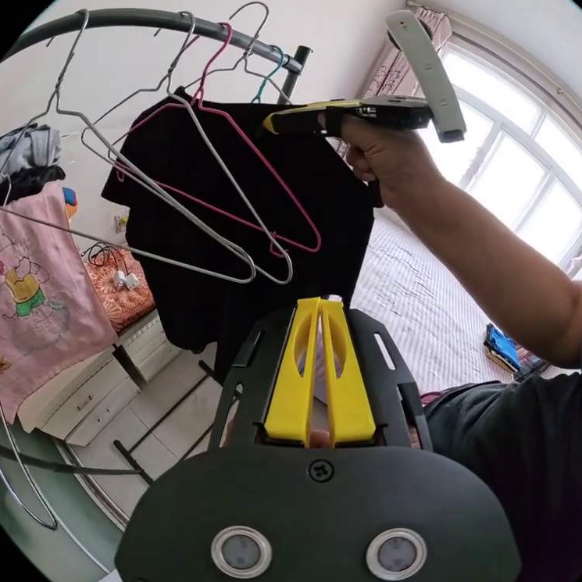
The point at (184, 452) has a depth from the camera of 3 ft.
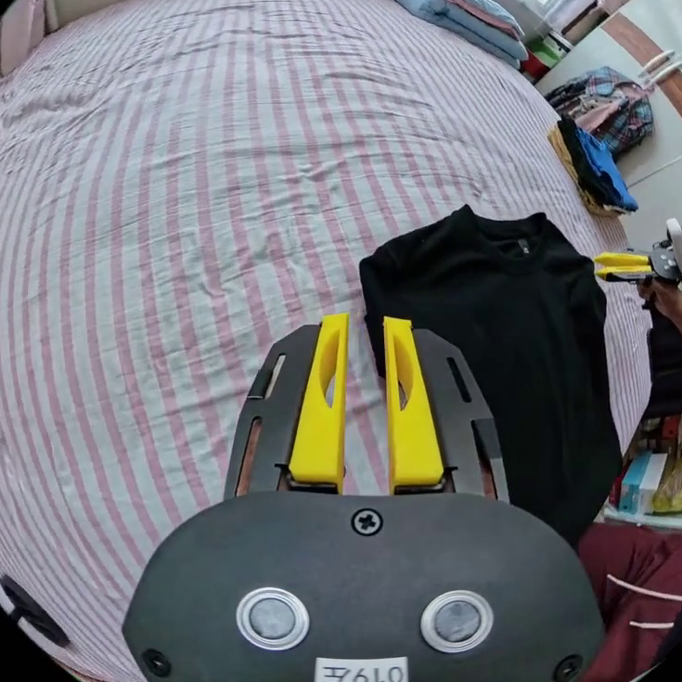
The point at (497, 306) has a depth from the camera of 1 ft.
